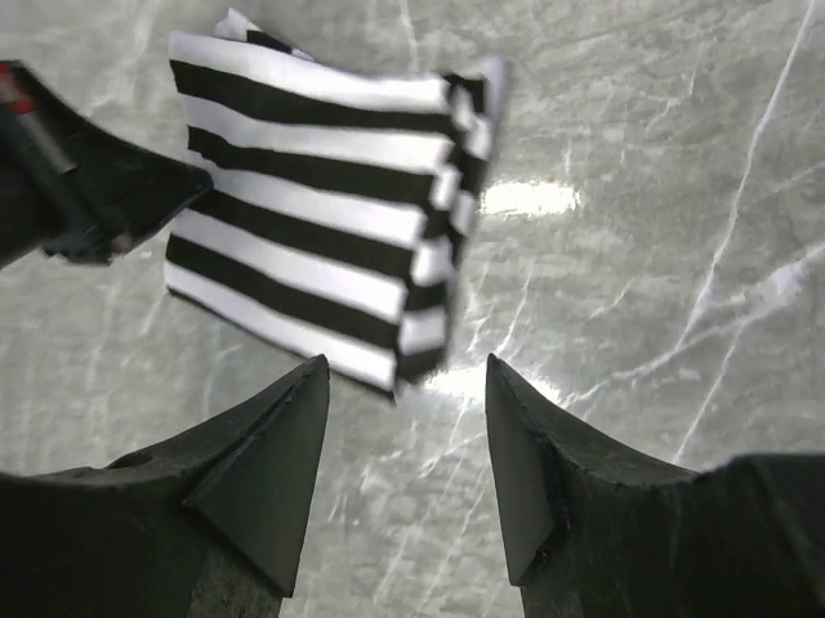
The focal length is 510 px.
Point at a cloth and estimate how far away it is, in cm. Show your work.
Location: (325, 245)
Edges: (288, 350), (337, 70)
Apparent span = √((337 − 288)² + (350 − 70)²) = 284 px
True span ≈ 17.1 cm
Depth = focal length × true span ÷ apparent span = 510 × 17.1 ÷ 284 = 30.7 cm
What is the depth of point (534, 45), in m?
0.24
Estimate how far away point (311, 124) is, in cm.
28.9
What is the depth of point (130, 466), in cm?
7.2
